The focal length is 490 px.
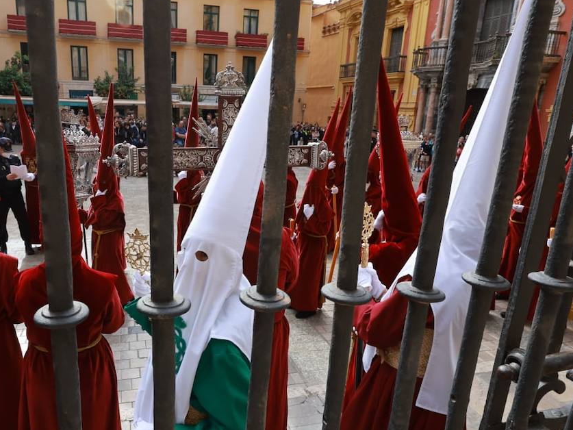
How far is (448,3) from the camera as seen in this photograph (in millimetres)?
19580

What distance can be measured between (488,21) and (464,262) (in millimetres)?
19306

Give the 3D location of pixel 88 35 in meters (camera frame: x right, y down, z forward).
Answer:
(-10.18, -9.26, 23.97)

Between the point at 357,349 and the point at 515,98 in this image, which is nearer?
the point at 515,98

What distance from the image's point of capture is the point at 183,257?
6.44 ft

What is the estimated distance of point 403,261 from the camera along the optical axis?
3.08 metres

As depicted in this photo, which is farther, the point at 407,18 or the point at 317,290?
the point at 407,18

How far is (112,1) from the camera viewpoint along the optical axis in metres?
24.2

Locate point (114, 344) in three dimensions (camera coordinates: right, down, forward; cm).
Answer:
(-163, 123, 443)

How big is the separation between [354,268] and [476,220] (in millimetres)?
1348

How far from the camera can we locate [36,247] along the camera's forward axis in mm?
6991

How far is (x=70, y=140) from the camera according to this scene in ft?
17.7

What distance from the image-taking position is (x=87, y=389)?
2.29 meters

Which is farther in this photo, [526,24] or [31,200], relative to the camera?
[31,200]

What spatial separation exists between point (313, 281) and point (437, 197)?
171 inches

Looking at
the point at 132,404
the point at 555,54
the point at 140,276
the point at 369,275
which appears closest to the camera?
the point at 140,276

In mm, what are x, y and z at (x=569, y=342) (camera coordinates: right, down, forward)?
(2727, 1253, 5227)

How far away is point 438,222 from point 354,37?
1036 inches

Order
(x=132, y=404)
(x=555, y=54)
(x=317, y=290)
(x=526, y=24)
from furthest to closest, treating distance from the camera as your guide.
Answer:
(x=555, y=54), (x=317, y=290), (x=132, y=404), (x=526, y=24)

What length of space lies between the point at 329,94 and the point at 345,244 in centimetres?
2982

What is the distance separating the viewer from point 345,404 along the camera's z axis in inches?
106

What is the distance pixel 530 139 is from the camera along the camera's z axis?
175 inches

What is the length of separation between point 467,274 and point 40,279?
1.78 meters
